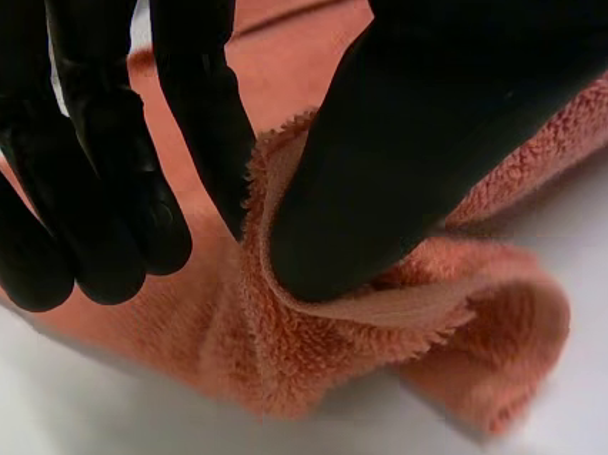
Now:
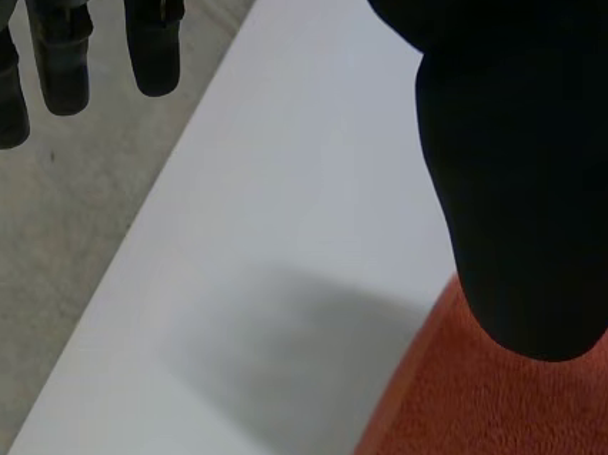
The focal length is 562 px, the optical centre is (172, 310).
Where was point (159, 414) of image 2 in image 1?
out of view
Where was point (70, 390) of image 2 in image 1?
out of view
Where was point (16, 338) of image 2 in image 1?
out of view
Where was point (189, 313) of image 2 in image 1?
out of view
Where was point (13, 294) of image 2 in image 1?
out of view
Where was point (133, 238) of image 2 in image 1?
out of view
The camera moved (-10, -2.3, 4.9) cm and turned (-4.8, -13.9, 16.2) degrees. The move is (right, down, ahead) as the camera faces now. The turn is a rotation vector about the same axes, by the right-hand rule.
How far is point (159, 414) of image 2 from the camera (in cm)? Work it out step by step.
In image 1: out of view, so can't triangulate
Depth ~ 36.5 cm
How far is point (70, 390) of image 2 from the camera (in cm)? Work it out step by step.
In image 1: out of view, so can't triangulate
Depth ~ 50.2 cm
